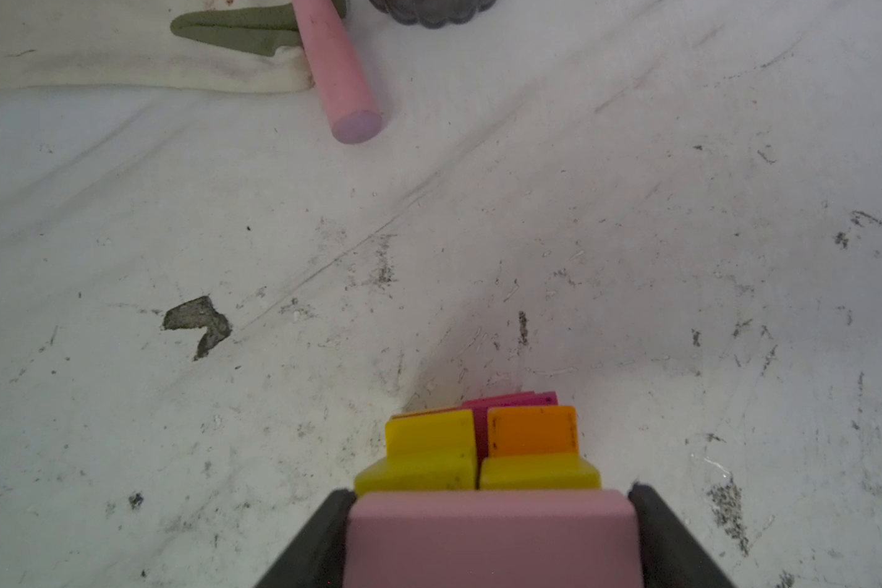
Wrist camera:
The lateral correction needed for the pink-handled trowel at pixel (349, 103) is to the left.
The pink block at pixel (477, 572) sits 0.013 m from the gripper's fingertips.
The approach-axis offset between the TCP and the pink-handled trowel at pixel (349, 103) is 0.153 m.
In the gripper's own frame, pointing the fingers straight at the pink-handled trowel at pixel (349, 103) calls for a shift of 0.065 m to the left and 0.064 m up.
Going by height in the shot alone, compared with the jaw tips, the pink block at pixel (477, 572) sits lower.
